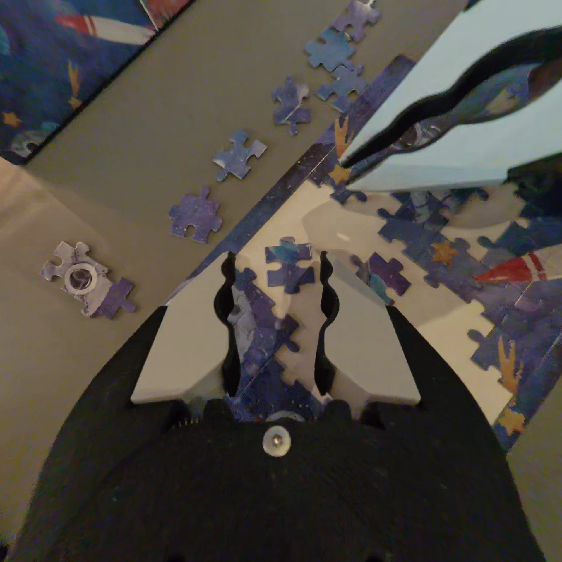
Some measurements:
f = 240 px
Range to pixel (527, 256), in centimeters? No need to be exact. 16
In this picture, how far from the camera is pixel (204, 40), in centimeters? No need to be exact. 19
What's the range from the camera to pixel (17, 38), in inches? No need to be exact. 6
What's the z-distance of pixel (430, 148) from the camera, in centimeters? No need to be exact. 10
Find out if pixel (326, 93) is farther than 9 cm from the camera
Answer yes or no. Yes
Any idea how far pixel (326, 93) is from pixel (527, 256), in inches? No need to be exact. 7
